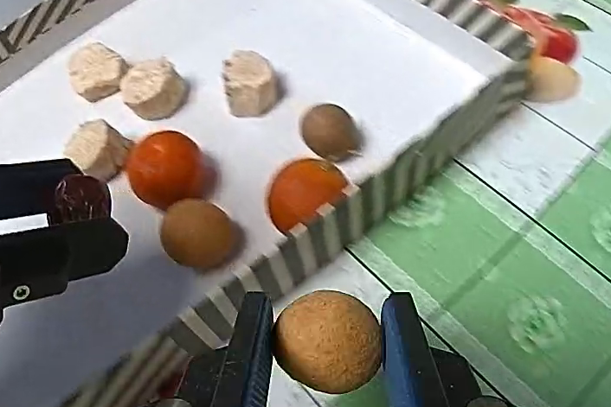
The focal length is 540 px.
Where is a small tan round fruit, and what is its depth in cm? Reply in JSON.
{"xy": [329, 346], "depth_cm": 10.7}
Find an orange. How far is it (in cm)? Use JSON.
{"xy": [310, 182], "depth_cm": 18.7}
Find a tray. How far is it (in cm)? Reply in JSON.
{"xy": [353, 27], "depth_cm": 27.4}
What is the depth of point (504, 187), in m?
0.208
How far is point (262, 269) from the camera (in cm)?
16.8
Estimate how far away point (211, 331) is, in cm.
17.2
